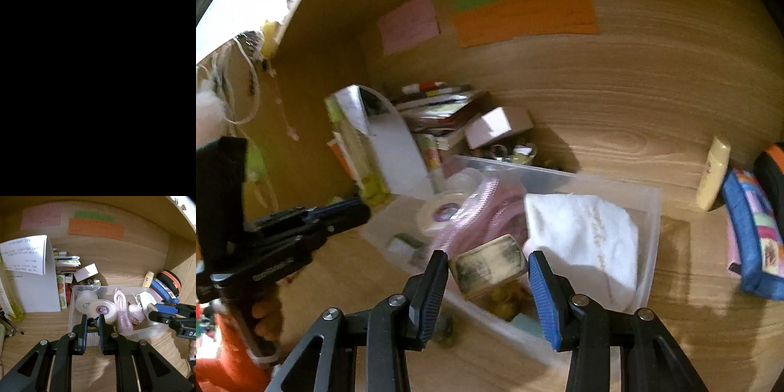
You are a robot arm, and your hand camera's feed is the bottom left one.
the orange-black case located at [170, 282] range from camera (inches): 13.6
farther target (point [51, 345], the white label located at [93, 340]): white label located at [93, 340]
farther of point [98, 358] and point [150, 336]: point [150, 336]
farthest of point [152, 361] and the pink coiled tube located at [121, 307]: pink coiled tube located at [121, 307]
